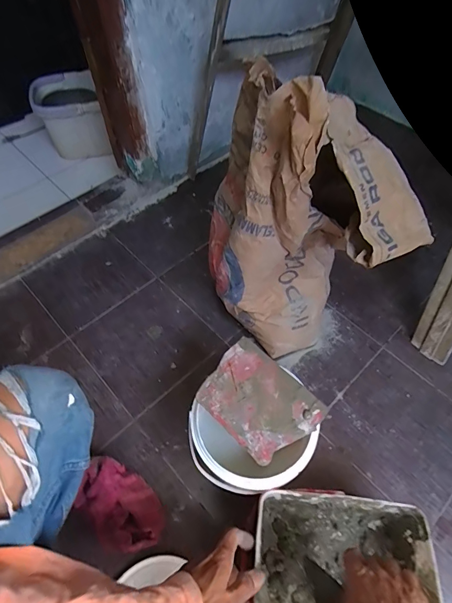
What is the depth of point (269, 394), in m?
0.535
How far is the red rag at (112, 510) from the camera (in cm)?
59.4
